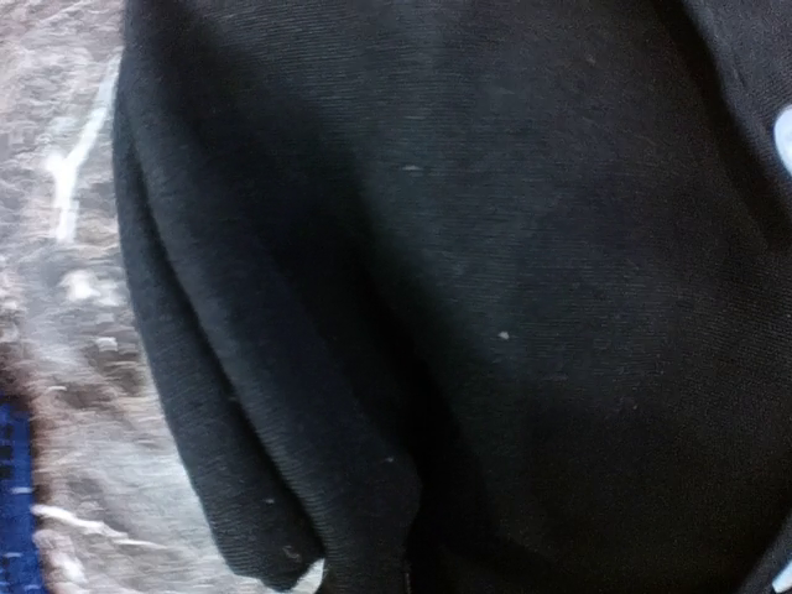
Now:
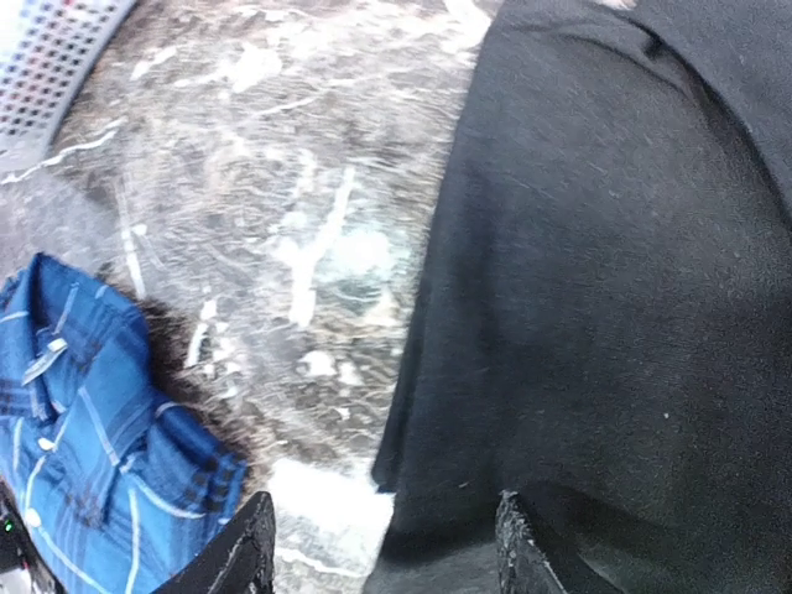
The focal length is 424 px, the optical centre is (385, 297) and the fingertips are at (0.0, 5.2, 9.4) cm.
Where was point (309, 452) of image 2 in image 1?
[87, 396]
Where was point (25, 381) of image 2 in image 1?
out of view
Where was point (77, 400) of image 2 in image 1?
out of view
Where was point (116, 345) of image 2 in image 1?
out of view
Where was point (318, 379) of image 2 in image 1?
[81, 304]
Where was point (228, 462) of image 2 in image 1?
[7, 416]
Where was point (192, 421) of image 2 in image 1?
out of view
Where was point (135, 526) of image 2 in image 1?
out of view
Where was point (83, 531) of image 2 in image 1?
out of view
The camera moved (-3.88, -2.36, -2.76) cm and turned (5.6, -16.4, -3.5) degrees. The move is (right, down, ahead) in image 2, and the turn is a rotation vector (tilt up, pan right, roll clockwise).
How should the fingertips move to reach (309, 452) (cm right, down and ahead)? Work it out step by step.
Match in image 1: (87, 396)
Lens distortion: too large to triangulate
Estimated depth: about 17.3 cm
Right of the camera: about -3.2 cm
Down from the camera: about 6.7 cm
Offset = (right, down, depth) - fingertips = (-3.2, 6.7, 17.3) - (0.0, 5.2, 9.4) = (-3.2, 1.5, 7.9) cm
Between the fingers? no
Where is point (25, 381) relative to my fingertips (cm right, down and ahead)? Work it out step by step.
Match in image 1: out of view, so can't triangulate
Estimated depth: about 20.1 cm
Right of the camera: about -23.2 cm
Down from the camera: about 5.4 cm
Offset = (right, down, depth) - fingertips = (-23.2, 5.4, 20.1) - (0.0, 5.2, 9.4) = (-23.2, 0.2, 10.7) cm
Between the fingers? no
